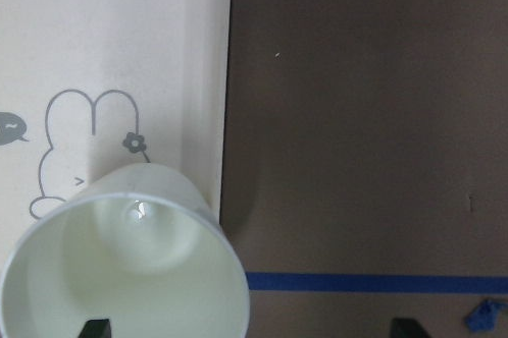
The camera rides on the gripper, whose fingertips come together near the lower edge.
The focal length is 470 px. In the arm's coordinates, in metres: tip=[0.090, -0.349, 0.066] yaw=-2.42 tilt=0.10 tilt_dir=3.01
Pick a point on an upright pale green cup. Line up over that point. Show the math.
Upright pale green cup: pixel (125, 312)
Spot straight below the gripper: (234, 246)
Gap right in the image ~ -0.050 m
Gap up in the image ~ -0.012 m
Image right, in the arm's axes = (cos(yaw), sin(yaw)) = (cos(-2.42), sin(-2.42)) = (-0.751, -0.661)
Image up, in the arm's axes = (-sin(yaw), cos(yaw)) = (0.661, -0.751)
Move = gap right * image right + gap up * image up = -0.050 * (-0.751, -0.661) + (-0.012) * (0.661, -0.751) = (0.030, 0.042) m
Target = tip + move = (0.090, -0.349) + (0.030, 0.042) = (0.120, -0.307) m
Distance to move = sqrt(0.030**2 + 0.042**2) = 0.052 m
Lined up already (within 0.02 m)? 0.052 >= 0.02, so no
